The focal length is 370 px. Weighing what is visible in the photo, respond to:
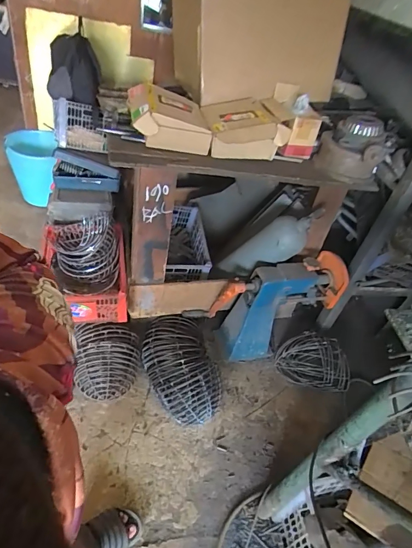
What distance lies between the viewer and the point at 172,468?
119.7 cm

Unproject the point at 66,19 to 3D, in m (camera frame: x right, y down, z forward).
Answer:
(-0.633, -1.156, 1.686)

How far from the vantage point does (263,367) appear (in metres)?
1.54

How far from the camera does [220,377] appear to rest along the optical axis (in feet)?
4.81

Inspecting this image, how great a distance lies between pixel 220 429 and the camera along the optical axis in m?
1.32

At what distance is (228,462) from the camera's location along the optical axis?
1.24 m

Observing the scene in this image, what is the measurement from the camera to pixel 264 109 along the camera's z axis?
4.194 feet

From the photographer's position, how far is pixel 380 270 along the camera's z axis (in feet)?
4.70

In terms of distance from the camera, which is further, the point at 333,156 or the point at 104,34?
the point at 104,34

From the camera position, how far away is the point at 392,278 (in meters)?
1.47

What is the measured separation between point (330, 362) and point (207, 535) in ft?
2.48

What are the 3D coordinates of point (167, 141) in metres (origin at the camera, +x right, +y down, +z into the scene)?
(-0.118, -0.412, 1.149)

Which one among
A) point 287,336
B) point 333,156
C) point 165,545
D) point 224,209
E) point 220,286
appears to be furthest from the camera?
point 224,209

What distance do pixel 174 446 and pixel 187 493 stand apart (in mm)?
148

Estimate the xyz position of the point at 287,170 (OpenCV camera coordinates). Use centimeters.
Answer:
(29.7, -37.4, 134.3)

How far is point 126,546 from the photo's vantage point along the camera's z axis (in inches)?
39.56

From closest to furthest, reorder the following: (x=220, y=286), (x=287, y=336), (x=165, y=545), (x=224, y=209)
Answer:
1. (x=165, y=545)
2. (x=220, y=286)
3. (x=287, y=336)
4. (x=224, y=209)

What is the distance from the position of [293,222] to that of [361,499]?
86.0cm

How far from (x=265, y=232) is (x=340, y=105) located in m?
0.74

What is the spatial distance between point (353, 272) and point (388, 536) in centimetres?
82.9

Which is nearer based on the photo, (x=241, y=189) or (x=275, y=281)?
(x=275, y=281)

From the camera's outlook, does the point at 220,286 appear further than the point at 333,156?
Yes

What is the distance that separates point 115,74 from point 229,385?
171.2cm
